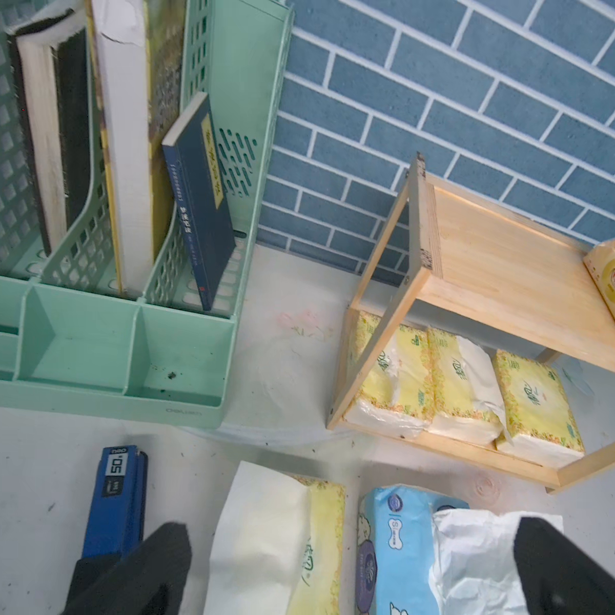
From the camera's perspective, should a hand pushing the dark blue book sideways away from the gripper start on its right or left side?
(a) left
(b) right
b
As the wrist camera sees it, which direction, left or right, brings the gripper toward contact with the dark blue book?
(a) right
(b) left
b
